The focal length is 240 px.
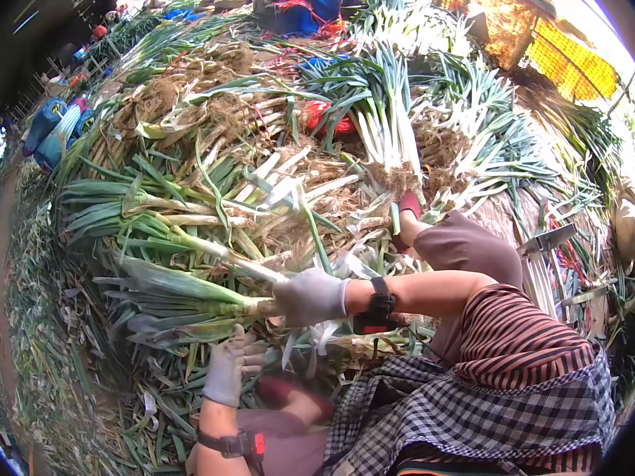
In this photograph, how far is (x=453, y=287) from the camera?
0.315 meters

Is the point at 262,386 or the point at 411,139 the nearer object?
the point at 262,386

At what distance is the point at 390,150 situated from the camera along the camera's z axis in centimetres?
86.7

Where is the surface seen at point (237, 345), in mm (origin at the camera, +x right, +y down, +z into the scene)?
(-118, 161, 326)

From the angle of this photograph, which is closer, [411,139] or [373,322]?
[373,322]

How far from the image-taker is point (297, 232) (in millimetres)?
728

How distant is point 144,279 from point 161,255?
21.6cm

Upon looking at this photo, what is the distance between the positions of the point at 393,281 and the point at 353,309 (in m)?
0.077

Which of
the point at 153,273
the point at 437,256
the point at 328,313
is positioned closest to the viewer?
the point at 328,313

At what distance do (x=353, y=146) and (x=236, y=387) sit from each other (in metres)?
0.948

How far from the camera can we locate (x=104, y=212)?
553 mm

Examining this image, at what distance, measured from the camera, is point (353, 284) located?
375 millimetres

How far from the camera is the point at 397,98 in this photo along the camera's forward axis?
2.952ft

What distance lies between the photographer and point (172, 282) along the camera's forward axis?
396 mm

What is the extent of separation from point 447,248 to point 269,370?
2.090 ft

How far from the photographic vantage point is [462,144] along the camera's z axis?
80.1 centimetres

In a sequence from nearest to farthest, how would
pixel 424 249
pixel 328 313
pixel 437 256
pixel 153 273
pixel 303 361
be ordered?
1. pixel 328 313
2. pixel 153 273
3. pixel 437 256
4. pixel 424 249
5. pixel 303 361

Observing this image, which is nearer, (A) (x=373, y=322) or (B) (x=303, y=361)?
(A) (x=373, y=322)

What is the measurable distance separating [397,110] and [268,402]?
122.2 centimetres

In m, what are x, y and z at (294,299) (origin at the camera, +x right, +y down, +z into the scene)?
(-0.036, 0.097, 0.373)

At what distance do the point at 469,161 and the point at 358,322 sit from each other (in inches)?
35.23

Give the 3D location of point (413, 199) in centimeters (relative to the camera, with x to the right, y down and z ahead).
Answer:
(36.1, -14.3, 85.3)

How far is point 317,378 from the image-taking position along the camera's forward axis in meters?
0.690
